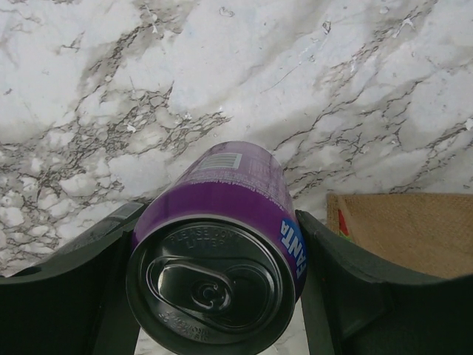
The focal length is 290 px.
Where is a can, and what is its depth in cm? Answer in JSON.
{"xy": [216, 273], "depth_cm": 9.4}
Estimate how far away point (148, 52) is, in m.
0.24
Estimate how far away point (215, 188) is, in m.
0.10
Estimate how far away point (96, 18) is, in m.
0.24
